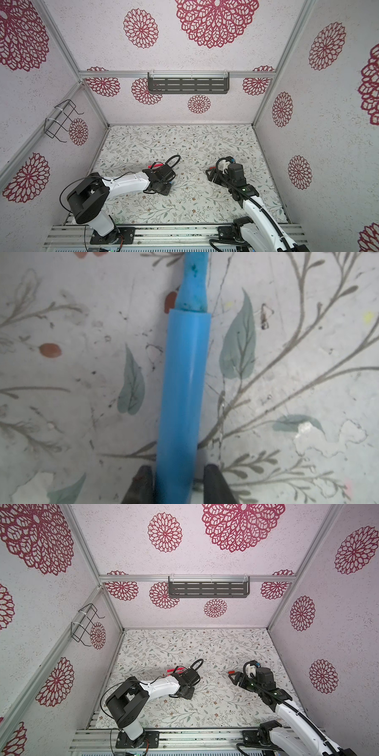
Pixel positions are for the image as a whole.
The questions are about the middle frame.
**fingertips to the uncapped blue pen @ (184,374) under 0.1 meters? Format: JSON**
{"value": true}

